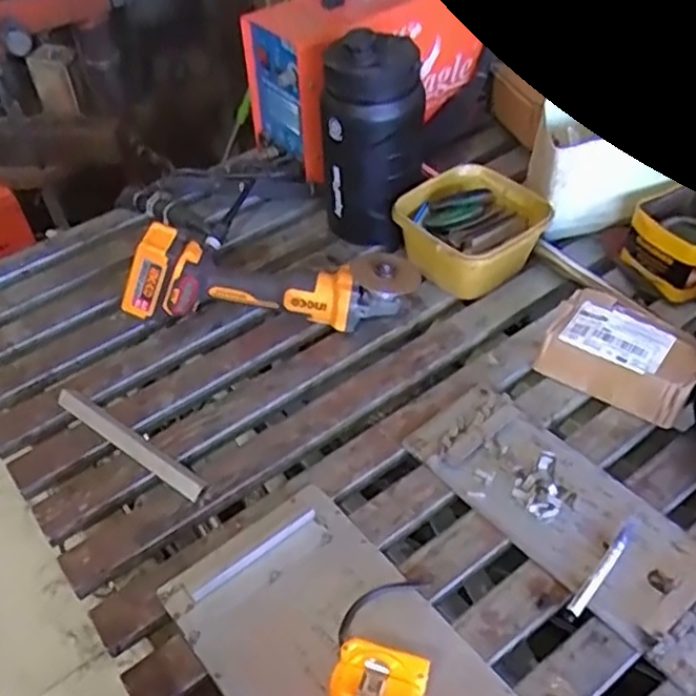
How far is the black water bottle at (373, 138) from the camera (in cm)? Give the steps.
Edge pixels: (373, 30), (373, 246)
Actual size ≈ 29.4 cm
Size in the image = 246 - 30 = 216 px
Focal length ≈ 710 px
Depth = focal length * actual size / size in the image = 710 * 29.4 / 216 = 96.6 cm
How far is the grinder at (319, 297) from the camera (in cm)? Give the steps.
Edge pixels: (129, 267), (401, 306)
Actual size ≈ 36.5 cm
Size in the image = sqrt((401 - 129)^2 + (306 - 267)^2) = 275 px
Depth = focal length * actual size / size in the image = 710 * 36.5 / 275 = 94.2 cm
